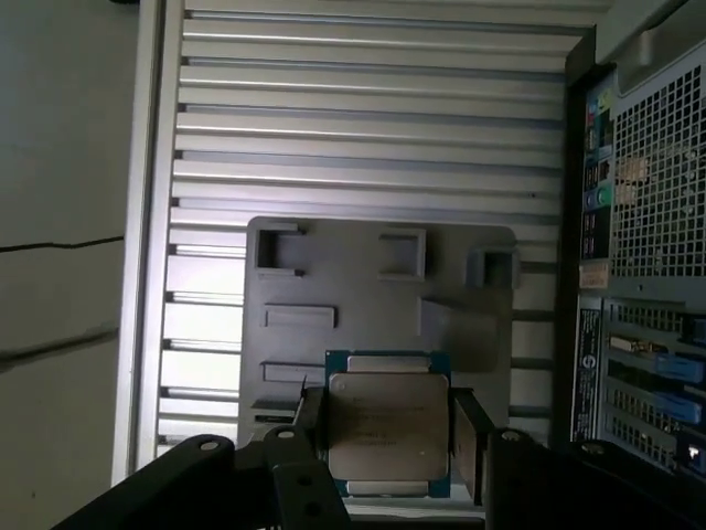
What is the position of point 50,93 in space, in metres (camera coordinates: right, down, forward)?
(-0.849, -0.494, 1.204)

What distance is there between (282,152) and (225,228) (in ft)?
0.258

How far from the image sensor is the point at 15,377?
1192 millimetres

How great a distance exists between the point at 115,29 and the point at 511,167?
129.6cm

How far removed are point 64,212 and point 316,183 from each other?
44.93 inches

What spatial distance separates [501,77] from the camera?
0.361m

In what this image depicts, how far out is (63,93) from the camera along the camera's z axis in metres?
1.203

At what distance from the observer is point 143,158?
36.3 centimetres

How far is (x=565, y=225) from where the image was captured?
0.342 m

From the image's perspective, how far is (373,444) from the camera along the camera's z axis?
0.508ft

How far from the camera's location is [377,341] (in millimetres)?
353

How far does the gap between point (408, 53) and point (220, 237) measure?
22.0 cm

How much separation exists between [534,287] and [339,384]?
0.840 ft

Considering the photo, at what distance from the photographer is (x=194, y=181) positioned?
36.4 cm

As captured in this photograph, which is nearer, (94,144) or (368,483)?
(368,483)

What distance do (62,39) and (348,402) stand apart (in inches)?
58.90

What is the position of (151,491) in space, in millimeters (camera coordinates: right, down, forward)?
(-39, 43, 83)

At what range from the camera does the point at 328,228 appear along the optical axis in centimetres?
35.5

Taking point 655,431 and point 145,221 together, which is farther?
point 145,221

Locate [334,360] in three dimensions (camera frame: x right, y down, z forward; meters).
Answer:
(-0.007, 0.033, 0.160)

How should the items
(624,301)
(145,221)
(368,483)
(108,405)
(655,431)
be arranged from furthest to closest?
1. (108,405)
2. (145,221)
3. (624,301)
4. (655,431)
5. (368,483)

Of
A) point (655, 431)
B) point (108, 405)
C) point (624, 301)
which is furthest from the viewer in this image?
point (108, 405)

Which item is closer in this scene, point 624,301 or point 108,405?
point 624,301
